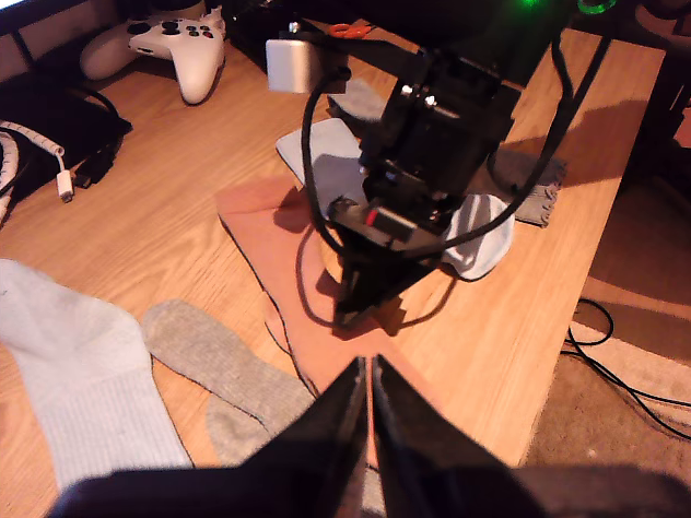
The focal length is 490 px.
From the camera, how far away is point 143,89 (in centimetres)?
54.4

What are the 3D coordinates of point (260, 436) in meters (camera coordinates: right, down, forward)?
(-0.050, 0.105, 0.293)

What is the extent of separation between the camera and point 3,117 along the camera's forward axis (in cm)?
48.2

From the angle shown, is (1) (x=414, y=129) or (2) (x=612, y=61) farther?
(2) (x=612, y=61)

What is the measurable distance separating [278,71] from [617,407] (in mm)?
1121

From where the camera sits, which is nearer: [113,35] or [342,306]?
[342,306]

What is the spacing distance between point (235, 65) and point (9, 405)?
423 millimetres

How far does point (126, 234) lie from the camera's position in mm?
404

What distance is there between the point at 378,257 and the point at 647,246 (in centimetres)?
143.5

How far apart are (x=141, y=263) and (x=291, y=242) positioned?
117mm

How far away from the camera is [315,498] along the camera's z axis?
0.07 metres

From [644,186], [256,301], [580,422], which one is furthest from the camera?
[644,186]

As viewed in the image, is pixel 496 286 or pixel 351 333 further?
pixel 496 286

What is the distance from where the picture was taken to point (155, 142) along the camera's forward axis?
1.587 ft

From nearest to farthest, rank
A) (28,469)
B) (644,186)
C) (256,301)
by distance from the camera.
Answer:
(28,469) → (256,301) → (644,186)

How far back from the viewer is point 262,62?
0.56m

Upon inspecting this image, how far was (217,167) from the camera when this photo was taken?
458 millimetres

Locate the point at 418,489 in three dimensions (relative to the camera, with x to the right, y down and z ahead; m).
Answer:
(0.011, 0.034, 0.073)

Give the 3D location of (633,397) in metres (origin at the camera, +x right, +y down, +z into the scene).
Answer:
(0.641, 0.308, 1.094)

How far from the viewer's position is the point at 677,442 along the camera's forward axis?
3.359 ft

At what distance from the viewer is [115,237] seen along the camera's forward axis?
40.1 cm

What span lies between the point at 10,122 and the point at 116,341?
28.1cm

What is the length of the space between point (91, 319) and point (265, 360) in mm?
116
